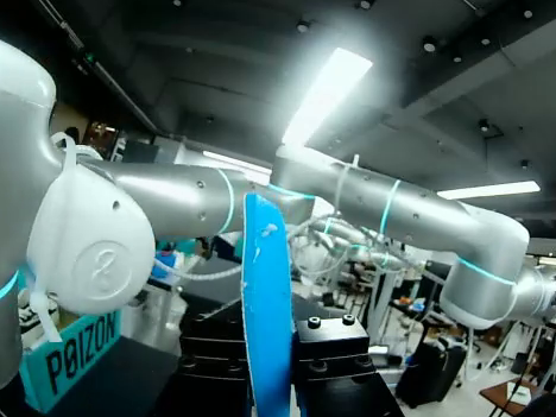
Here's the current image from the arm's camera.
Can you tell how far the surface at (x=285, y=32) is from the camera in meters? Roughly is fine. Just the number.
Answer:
1.9
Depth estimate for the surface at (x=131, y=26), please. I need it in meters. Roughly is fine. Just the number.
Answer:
2.0
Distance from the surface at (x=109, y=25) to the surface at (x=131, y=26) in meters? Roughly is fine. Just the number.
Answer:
0.3
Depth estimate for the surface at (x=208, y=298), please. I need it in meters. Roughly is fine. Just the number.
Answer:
1.2
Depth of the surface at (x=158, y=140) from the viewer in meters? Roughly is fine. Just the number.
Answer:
4.1
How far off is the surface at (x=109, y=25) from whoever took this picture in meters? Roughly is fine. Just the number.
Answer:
1.7
